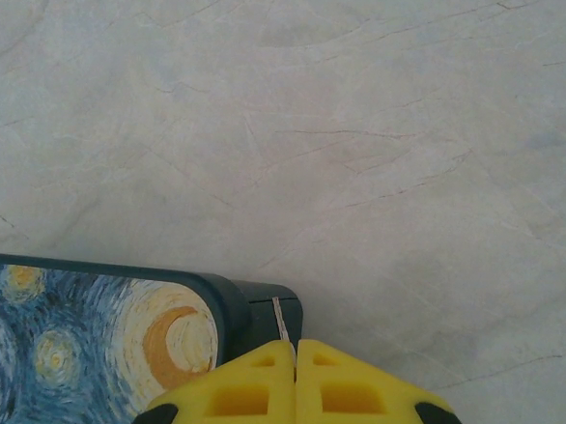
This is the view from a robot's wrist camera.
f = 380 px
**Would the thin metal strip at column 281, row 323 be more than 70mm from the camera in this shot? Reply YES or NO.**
YES.

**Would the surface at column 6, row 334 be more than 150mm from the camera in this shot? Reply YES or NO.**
NO.

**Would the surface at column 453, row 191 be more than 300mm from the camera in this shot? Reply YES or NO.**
NO.

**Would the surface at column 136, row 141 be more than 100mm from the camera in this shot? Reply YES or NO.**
YES.

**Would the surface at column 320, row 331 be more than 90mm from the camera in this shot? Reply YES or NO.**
YES.

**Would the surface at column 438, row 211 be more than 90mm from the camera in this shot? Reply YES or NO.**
YES.

